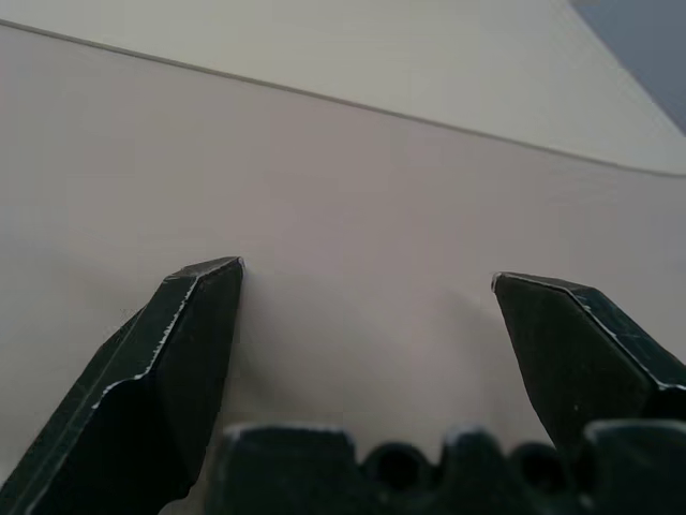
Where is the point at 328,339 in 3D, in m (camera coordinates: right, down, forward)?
(-0.002, 0.020, 0.104)

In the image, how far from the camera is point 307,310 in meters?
0.107

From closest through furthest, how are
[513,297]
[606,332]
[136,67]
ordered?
[606,332] < [513,297] < [136,67]

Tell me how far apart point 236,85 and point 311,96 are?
2.9 cm

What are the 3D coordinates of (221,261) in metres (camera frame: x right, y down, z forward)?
(-0.024, 0.001, 0.088)

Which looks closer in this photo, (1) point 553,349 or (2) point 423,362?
(1) point 553,349

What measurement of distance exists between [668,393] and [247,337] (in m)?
0.078

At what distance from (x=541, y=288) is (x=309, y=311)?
5.4cm

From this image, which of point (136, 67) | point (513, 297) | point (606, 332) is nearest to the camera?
point (606, 332)

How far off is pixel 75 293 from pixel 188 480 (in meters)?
0.049

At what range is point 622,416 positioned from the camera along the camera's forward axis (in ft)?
0.198

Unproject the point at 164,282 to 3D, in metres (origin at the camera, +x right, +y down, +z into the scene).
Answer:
(-0.030, 0.005, 0.073)

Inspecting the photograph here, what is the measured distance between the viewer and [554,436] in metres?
0.075

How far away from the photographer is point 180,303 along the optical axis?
0.221ft

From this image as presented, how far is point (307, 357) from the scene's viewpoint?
3.93 inches

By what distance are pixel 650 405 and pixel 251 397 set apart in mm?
71

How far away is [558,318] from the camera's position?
0.074 meters

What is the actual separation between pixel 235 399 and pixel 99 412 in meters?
0.038

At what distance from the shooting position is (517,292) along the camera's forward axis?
0.295ft

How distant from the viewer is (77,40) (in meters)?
0.142

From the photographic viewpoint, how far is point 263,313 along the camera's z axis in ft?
0.338

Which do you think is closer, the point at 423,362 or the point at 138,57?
the point at 423,362

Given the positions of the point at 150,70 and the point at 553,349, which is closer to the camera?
the point at 553,349
